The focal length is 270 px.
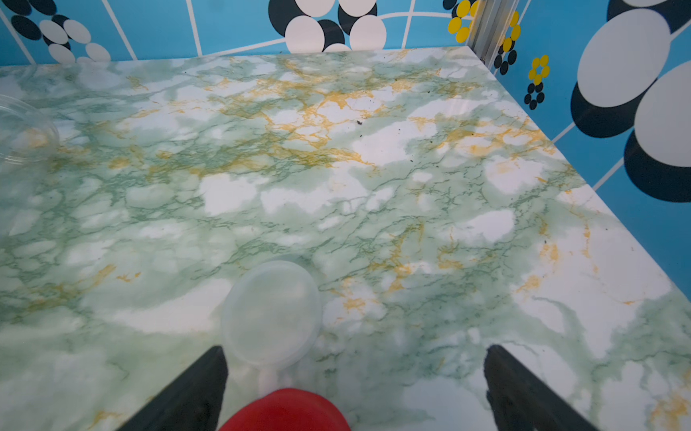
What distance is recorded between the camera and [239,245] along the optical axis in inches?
7.55

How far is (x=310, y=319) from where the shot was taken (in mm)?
161

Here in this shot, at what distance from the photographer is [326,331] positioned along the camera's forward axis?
16.2 centimetres

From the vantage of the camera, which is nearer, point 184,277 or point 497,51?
point 184,277

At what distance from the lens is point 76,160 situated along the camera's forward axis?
9.06 inches

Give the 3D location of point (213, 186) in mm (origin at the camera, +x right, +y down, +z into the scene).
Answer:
(-108, -23, 221)

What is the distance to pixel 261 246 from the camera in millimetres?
193

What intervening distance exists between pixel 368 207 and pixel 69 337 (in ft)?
0.65

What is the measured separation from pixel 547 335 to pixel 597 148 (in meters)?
0.24

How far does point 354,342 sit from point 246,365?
6.2 centimetres

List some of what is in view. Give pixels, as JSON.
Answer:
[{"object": "clear whitish lid", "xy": [272, 314]}]

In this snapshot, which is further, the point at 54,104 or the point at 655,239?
the point at 54,104

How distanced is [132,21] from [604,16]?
0.53m

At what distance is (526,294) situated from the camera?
0.593ft

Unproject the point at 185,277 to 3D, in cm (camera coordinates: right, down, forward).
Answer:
(-10.4, 3.8, 17.7)

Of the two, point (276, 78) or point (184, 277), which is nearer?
point (184, 277)

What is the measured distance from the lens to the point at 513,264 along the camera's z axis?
193 mm

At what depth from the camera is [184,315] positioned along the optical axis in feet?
0.54
